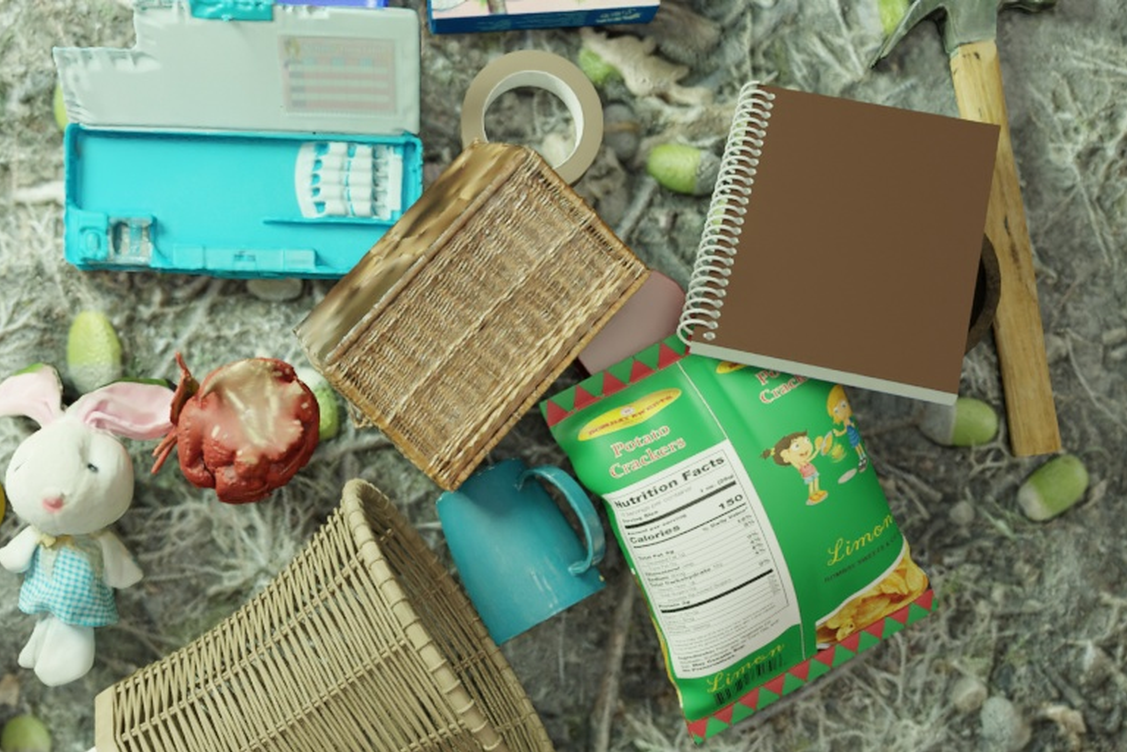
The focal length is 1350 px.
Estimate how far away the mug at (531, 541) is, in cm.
86.6
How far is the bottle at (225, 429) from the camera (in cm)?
83.9
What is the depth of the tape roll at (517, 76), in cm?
89.4
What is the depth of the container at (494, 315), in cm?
83.3
